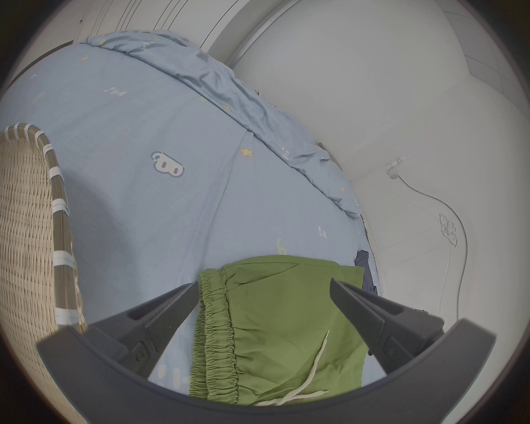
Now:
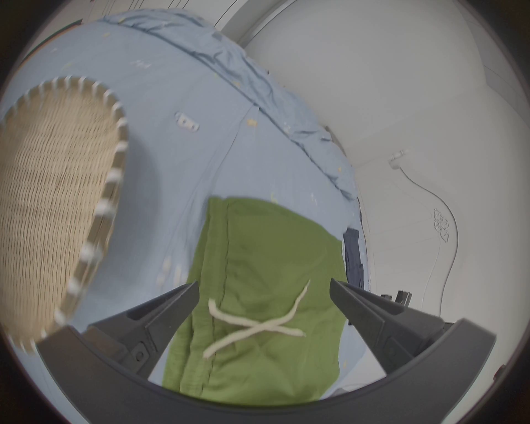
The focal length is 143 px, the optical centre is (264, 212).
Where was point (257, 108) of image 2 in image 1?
[252, 134]
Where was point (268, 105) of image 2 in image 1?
[263, 130]
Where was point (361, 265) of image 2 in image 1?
[374, 287]
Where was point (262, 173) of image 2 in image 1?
[265, 218]
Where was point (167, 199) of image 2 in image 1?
[146, 285]
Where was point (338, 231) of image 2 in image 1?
[349, 260]
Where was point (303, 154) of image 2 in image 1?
[304, 180]
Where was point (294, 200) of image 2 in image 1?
[303, 241]
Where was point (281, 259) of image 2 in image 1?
[298, 329]
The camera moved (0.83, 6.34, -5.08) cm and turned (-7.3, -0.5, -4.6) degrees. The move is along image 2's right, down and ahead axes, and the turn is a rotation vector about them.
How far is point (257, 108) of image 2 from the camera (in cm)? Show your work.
In image 1: (252, 134)
Lens distortion: too large to triangulate
Estimated depth ≈ 40.6 cm
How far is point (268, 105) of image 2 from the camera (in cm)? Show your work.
In image 1: (263, 130)
Lens distortion: too large to triangulate
Estimated depth ≈ 42.1 cm
